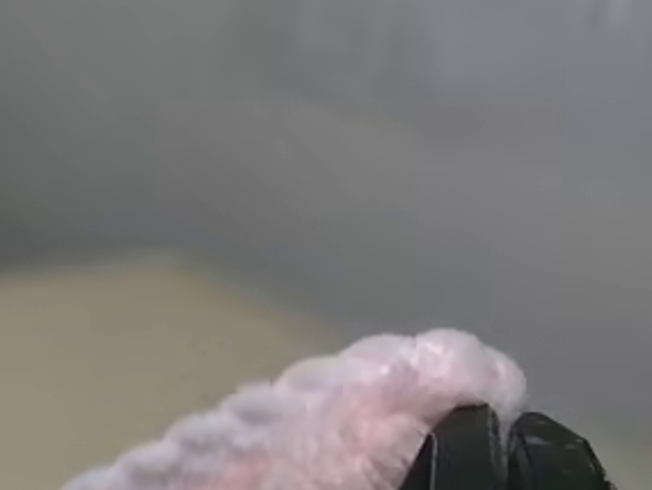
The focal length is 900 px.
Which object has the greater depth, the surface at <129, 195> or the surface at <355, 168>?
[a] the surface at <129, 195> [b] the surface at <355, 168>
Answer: [a]
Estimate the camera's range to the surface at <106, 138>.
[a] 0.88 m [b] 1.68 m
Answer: [b]
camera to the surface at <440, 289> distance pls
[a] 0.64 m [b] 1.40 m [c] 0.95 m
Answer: [b]
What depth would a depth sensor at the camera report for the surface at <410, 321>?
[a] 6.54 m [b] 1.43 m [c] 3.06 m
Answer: [b]
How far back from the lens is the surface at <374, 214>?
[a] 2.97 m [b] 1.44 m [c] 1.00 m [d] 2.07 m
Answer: [b]
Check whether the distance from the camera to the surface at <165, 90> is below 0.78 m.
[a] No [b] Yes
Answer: [a]
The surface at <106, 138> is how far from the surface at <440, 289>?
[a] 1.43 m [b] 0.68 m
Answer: [b]
